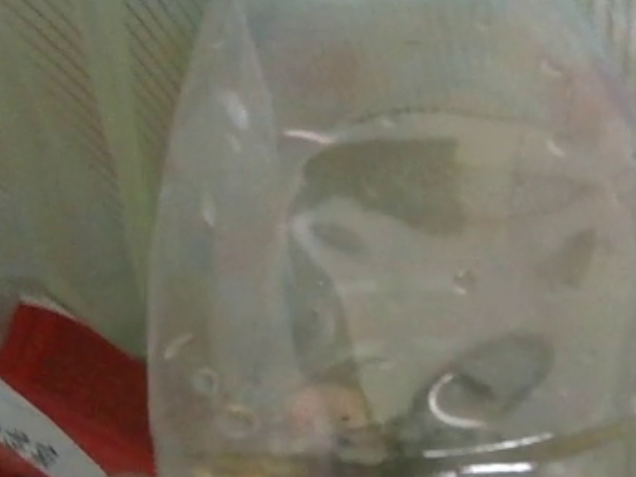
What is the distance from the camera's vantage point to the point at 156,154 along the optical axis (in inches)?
7.53

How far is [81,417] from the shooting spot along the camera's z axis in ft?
0.718

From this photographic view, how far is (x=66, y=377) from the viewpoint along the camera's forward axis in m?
0.224

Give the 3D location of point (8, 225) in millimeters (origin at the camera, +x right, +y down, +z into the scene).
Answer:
(-84, -3, 208)

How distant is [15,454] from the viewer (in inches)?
8.09

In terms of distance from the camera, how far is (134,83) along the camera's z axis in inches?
6.72

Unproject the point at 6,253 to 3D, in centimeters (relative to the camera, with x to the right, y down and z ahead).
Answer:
(-8.8, 0.4, 21.8)

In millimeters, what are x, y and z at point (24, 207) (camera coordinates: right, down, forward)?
(-77, -8, 203)

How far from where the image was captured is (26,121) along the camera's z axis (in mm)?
175

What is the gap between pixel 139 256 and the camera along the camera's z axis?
22.7 cm

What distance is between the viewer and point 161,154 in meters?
0.192

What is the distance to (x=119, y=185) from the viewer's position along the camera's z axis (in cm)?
20.0
